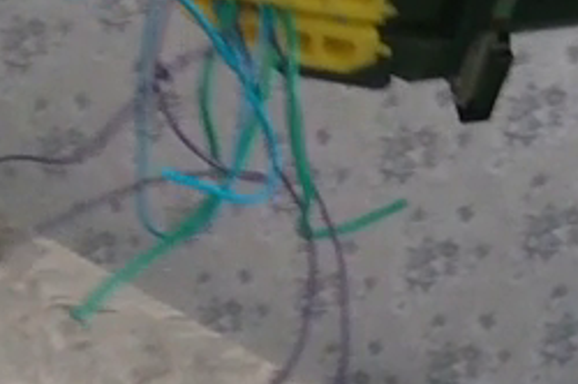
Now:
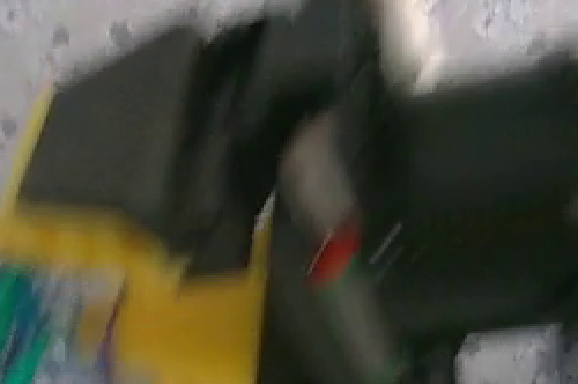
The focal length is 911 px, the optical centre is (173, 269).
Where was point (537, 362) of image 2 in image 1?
out of view
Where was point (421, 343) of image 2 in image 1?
moved
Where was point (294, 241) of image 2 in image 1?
moved
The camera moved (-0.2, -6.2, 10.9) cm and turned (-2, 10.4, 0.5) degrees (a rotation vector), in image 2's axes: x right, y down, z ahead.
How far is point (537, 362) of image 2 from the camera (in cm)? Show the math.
Same point in image 1: out of view, so can't triangulate
Estimated depth: about 57.9 cm
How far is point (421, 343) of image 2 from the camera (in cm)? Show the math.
Same point in image 1: it moved, so can't triangulate
Estimated depth: about 18.0 cm
